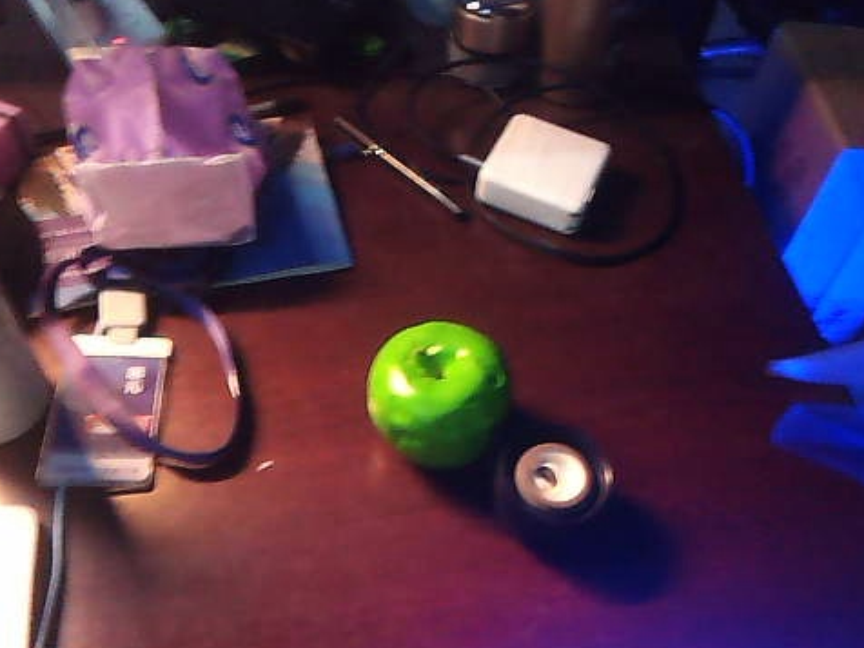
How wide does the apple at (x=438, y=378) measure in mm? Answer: 77 mm.
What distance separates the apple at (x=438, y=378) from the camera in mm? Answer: 442 mm.
